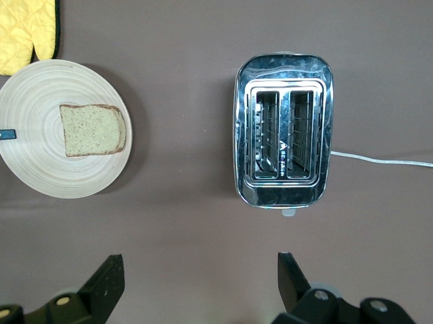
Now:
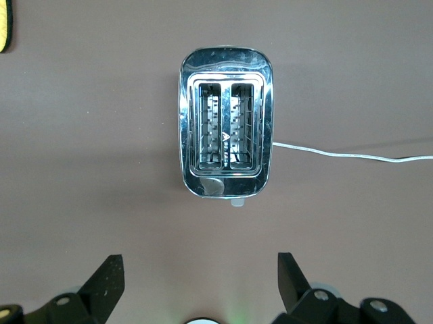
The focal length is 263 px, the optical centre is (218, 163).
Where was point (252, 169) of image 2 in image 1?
[309, 179]
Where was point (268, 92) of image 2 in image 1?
[328, 99]
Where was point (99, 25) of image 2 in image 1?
[143, 33]
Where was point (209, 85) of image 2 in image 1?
[265, 92]
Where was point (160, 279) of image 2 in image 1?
[199, 288]
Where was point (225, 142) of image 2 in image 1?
[282, 150]
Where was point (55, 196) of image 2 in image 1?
[96, 203]
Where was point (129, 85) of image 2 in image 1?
[172, 92]
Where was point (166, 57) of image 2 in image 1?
[210, 63]
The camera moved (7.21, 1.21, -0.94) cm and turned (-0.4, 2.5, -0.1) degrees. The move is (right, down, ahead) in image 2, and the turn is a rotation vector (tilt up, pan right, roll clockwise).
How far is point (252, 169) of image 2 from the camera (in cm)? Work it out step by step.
Same point in image 1: (309, 179)
Lens distortion: small
Without the rotation = (309, 179) rotated by (0.4, -2.5, 0.1) degrees = (296, 177)
Disparity in x = 296 - 252 = 44 px
Pixels from centre = 296 - 218 = 78 px
Depth = (focal length · move right - pixels from centre · move ahead) / disparity = (263 · 7.21 - 78 · (-0.94)) / 44 = (1896.23 - (-73.32)) / 44 = 1969.55 / 44 = 44.8 cm
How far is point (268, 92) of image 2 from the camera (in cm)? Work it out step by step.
Same point in image 1: (328, 99)
Lens distortion: small
Without the rotation = (328, 99) rotated by (0.4, -2.5, 0.1) degrees = (315, 98)
Disparity in x = 315 - 268 = 47 px
Pixels from centre = 315 - 218 = 97 px
Depth = (focal length · move right - pixels from centre · move ahead) / disparity = (263 · 7.21 - 97 · (-0.94)) / 47 = (1896.23 - (-91.18)) / 47 = 1987.41 / 47 = 42.3 cm
